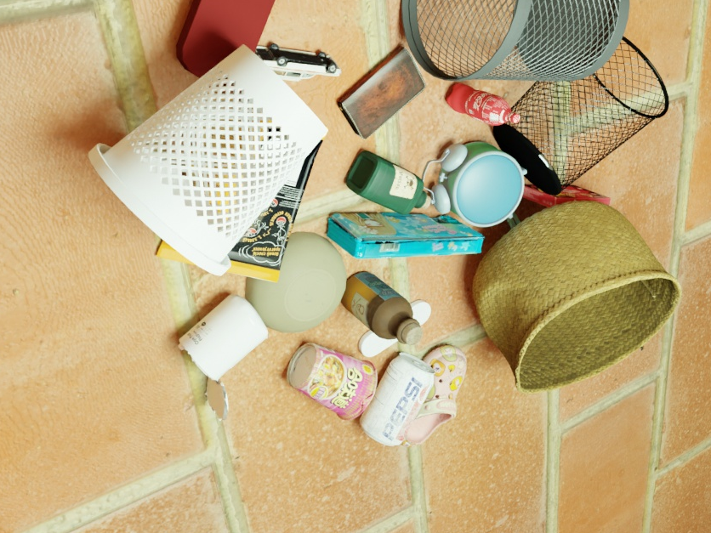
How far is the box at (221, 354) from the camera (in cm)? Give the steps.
Edges: (235, 295), (221, 419)
Actual size ≈ 17.0 cm
Size in the image = √((235 - 221)² + (419 - 295)²) = 125 px
Focal length ≈ 780 px
Depth = focal length · actual size / size in the image = 780 · 17.0 / 125 = 106.1 cm
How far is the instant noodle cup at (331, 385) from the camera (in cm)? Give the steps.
Edges: (287, 367), (373, 396)
Actual size ≈ 13.6 cm
Size in the image = √((373 - 287)² + (396 - 367)²) = 91 px
Depth = focal length · actual size / size in the image = 780 · 13.6 / 91 = 116.6 cm
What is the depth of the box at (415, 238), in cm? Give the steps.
Edges: (327, 236), (483, 236)
Actual size ≈ 22.9 cm
Size in the image = 483 - 327 = 156 px
Depth = focal length · actual size / size in the image = 780 · 22.9 / 156 = 114.5 cm
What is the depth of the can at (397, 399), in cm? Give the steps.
Edges: (420, 358), (377, 441)
Actual size ≈ 15.2 cm
Size in the image = √((420 - 377)² + (441 - 358)²) = 93 px
Depth = focal length · actual size / size in the image = 780 · 15.2 / 93 = 127.5 cm
